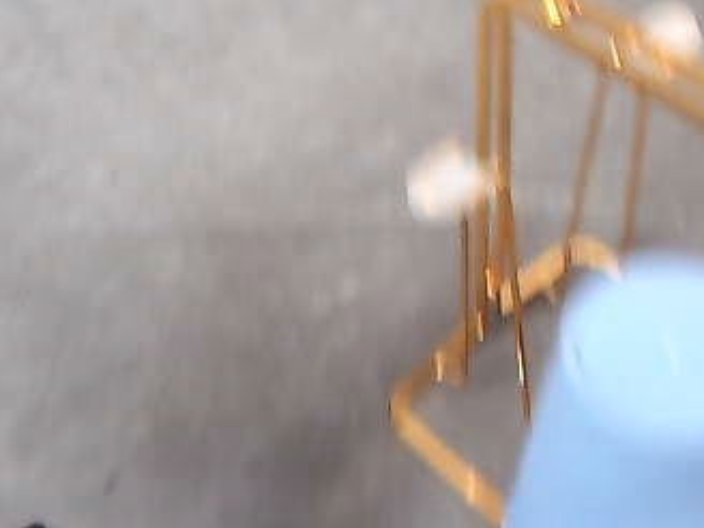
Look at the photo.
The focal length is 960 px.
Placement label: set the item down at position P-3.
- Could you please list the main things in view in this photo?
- There is a gold-coloured wire frame with whitish rounded tips and a smooth light blue object with a rounded end.
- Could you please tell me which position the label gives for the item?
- Position P-3
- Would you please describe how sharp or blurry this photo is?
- The photo is quite blurry, with soft edges throughout.
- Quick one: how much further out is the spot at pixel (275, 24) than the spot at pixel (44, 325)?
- 13.1 cm
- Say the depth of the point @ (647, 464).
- 23.3 cm
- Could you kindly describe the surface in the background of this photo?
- It is a plain grey surface with a slightly mottled look.
